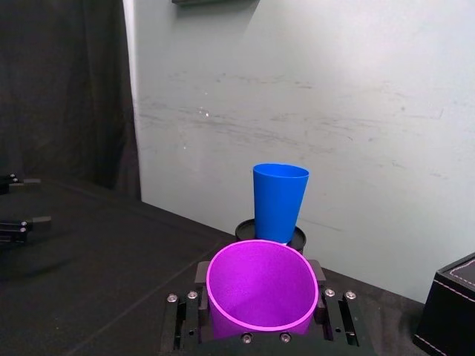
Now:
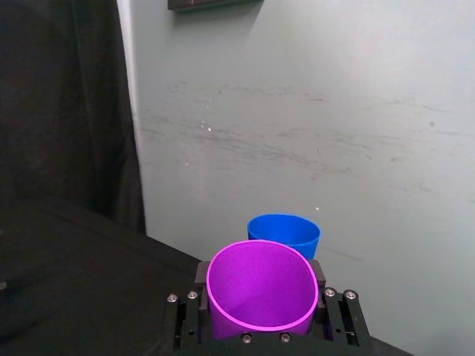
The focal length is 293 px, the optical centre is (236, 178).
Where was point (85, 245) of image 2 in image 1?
[97, 211]
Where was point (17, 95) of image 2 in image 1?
[29, 76]
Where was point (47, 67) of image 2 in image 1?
[57, 51]
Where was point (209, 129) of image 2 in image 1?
[207, 114]
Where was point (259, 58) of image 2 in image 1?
[254, 49]
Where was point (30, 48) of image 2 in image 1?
[42, 33]
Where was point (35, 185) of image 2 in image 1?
[42, 163]
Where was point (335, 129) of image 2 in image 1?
[321, 113]
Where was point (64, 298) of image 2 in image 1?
[86, 248]
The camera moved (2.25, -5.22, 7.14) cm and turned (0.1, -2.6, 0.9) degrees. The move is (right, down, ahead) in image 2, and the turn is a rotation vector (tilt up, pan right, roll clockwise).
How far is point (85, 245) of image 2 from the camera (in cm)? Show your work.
Match in image 1: (97, 211)
Lens distortion: small
Without the rotation = (97, 211) rotated by (-0.1, 2.6, -0.9) degrees = (113, 213)
Disparity in y = 213 − 245 = -32 px
Pixels from centre = 213 − 178 = 35 px
Depth = (focal length × move down − pixels from centre × move ahead) / disparity = (293 × (-5.22) − 35 × 7.14) / (-32) = (-1529.46 − 249.9) / (-32) = -1779.36 / (-32) = 55.6 cm
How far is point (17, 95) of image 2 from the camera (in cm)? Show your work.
Match in image 1: (29, 76)
Lens distortion: small
Without the rotation = (29, 76) rotated by (-0.1, 2.6, -0.9) degrees = (47, 83)
Disparity in x = 47 − 17 = 30 px
Pixels from centre = 47 − 236 = -189 px
Depth = (focal length × move right − pixels from centre × move ahead) / disparity = (293 × 2.25 − (-189) × 7.14) / 30 = (659.25 − (-1349.46)) / 30 = 2008.71 / 30 = 67.0 cm
